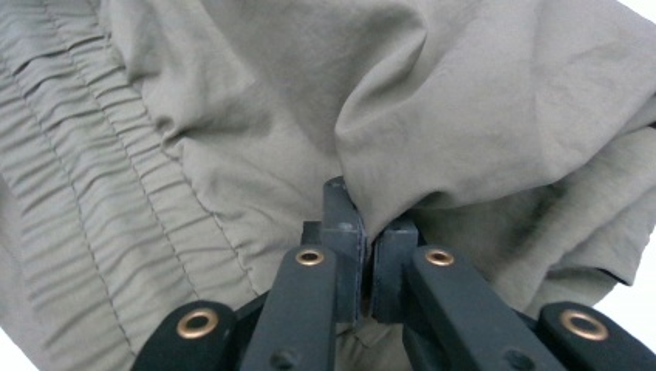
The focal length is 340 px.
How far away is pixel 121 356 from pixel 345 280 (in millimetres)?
76

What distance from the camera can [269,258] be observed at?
0.128 meters

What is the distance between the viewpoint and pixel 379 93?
86 millimetres

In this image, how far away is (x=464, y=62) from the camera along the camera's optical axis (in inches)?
3.06

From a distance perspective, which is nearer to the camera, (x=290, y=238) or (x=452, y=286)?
(x=452, y=286)

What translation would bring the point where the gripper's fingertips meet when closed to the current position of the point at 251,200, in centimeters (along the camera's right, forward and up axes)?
(-4.0, 2.7, 0.0)

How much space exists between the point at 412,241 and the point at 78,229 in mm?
133

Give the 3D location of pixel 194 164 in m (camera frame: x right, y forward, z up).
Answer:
(-0.059, 0.149, 0.009)

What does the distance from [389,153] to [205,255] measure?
8.2 cm

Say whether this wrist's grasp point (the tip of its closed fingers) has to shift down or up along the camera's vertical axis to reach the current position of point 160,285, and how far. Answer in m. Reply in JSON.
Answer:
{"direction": "down", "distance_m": 0.028}

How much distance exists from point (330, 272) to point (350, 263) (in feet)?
0.047

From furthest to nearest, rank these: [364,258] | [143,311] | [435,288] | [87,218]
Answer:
[87,218] → [143,311] → [364,258] → [435,288]

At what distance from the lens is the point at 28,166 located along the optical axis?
0.531ft

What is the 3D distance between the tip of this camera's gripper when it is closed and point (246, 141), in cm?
6.1

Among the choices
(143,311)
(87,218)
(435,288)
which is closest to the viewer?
(435,288)

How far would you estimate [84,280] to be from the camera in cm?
11.7

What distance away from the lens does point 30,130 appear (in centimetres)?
17.0

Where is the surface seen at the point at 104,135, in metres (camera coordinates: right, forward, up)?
(-0.111, 0.167, 0.025)

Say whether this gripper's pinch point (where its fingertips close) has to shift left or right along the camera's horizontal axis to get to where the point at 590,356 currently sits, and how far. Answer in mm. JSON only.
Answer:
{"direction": "right", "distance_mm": 29}

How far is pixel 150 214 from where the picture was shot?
0.137 m

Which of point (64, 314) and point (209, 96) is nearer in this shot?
point (64, 314)

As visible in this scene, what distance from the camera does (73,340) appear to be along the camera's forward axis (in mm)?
102

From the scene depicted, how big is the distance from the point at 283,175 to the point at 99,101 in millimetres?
118

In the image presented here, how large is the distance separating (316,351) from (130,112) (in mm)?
171

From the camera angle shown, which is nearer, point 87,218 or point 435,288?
point 435,288

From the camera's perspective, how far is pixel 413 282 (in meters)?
0.068

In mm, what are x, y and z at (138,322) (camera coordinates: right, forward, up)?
(-60, 106, -43)
